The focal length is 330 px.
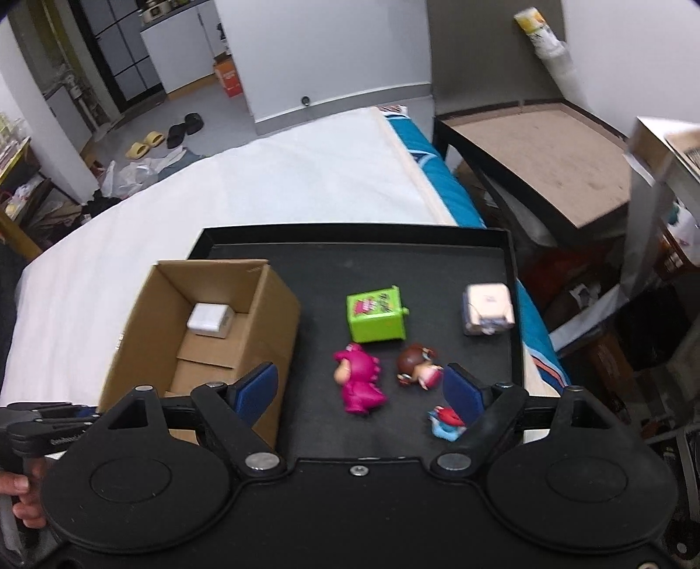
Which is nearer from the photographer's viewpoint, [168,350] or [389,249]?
[168,350]

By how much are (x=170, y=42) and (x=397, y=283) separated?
271.3 cm

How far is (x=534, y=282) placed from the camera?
591 mm

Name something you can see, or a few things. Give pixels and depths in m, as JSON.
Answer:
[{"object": "brown-haired doll", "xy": [417, 367], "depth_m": 0.295}, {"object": "black tray", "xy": [437, 263], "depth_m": 0.381}, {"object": "green cube", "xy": [376, 313], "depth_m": 0.306}, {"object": "pale cube", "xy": [487, 308], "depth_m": 0.295}]

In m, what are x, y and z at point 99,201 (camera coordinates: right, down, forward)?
(-1.455, -0.506, 1.364)

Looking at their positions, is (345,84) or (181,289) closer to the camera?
(181,289)

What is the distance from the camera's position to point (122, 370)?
0.266 metres

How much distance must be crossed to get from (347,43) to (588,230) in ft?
4.556

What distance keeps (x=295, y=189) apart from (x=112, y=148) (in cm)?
249.6

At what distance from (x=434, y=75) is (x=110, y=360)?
812 millimetres

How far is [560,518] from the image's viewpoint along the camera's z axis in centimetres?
3.6

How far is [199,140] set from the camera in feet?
5.068

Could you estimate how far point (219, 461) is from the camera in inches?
2.13

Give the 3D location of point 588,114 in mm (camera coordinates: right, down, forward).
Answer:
(555, -427, 556)

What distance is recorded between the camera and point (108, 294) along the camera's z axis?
0.445 m

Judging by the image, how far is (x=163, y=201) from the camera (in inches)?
21.57

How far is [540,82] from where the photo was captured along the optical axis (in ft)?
1.934

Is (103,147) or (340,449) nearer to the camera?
(340,449)
